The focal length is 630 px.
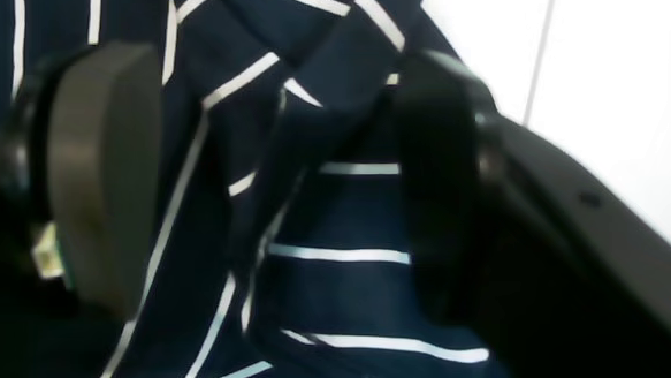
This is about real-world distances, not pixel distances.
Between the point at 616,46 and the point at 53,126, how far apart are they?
168 mm

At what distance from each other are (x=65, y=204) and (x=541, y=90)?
156 mm

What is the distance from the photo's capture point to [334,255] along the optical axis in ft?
0.52

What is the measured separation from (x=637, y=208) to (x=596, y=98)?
0.121 feet

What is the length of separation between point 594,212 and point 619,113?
135mm

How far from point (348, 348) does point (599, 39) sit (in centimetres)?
11.7

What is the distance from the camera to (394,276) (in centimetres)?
15.9

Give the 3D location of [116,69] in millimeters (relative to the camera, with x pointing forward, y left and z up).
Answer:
(91, 33, 18)

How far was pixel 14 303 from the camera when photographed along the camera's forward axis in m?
0.08

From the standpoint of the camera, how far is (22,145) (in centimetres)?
7.9

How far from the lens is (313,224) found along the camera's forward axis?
0.16 metres

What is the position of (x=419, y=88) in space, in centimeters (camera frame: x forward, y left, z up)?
(10.8, -1.4, 1.7)

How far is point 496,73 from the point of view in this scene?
0.20 metres

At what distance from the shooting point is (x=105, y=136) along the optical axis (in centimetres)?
8.4

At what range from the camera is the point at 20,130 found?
80mm

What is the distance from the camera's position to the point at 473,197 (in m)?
0.09

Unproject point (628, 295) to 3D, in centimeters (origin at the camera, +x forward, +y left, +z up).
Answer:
(6.7, -2.9, -1.0)
